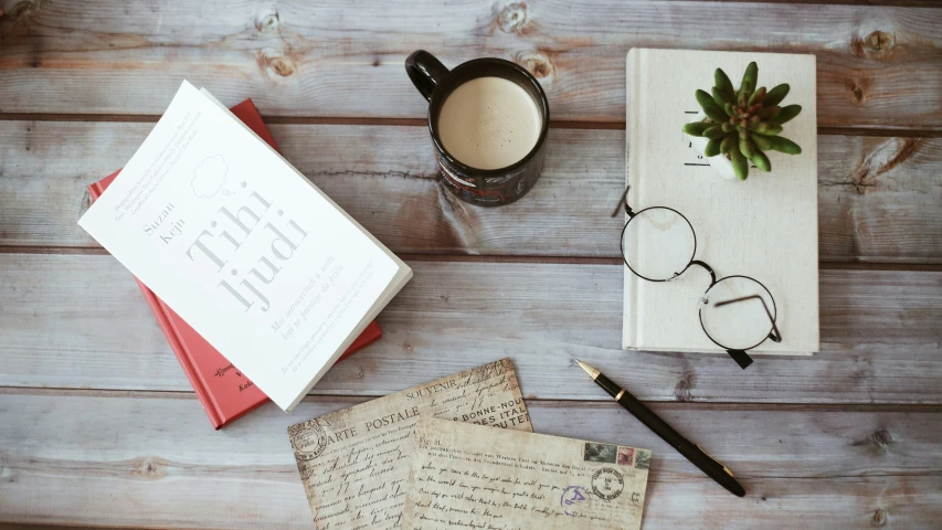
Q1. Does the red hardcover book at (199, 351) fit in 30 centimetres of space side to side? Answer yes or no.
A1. Yes.

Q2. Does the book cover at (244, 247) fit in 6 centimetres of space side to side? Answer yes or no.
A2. No.

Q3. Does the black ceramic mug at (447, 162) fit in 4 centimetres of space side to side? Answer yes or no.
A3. No.

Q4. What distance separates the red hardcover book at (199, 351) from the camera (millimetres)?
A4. Somewhere near 516 millimetres.

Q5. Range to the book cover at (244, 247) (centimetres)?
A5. Somewhere near 49.7 centimetres.

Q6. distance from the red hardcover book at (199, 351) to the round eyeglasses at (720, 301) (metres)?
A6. Around 0.347 metres.

